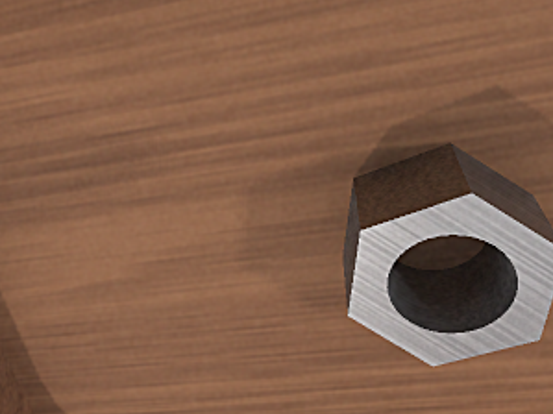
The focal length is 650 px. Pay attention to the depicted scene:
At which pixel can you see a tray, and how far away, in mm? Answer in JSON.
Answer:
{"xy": [319, 43], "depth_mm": 136}

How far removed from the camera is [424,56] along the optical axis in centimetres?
13.7

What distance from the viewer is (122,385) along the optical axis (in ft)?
0.643

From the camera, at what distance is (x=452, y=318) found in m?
0.154

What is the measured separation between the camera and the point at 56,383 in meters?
0.198

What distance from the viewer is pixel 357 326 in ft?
0.585

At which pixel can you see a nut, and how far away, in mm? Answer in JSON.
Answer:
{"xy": [461, 292], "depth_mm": 159}
